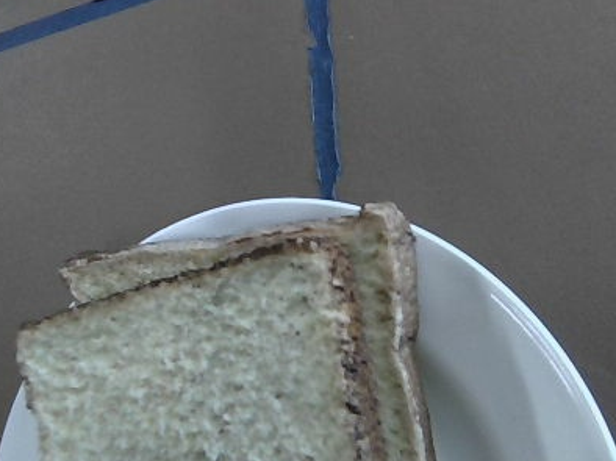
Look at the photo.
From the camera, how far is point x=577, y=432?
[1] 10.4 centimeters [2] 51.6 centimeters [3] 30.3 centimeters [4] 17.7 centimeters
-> 4
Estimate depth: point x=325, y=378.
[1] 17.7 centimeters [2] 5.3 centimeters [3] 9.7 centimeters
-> 1
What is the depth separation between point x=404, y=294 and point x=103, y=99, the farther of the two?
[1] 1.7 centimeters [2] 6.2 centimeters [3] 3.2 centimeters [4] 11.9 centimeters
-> 4
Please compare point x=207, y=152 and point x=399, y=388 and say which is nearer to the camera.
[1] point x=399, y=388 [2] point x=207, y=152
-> 1
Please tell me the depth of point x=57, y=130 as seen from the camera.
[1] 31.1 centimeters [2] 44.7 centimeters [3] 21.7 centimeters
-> 1
